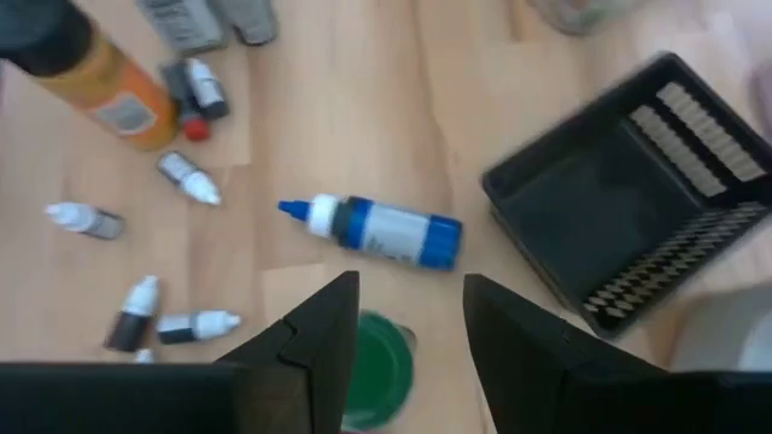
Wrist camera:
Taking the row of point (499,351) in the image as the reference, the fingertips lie above it.
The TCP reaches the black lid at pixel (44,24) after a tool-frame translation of 17.2 cm to the left, 7.8 cm up and 11.0 cm forward.
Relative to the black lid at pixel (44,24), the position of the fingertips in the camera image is lower.
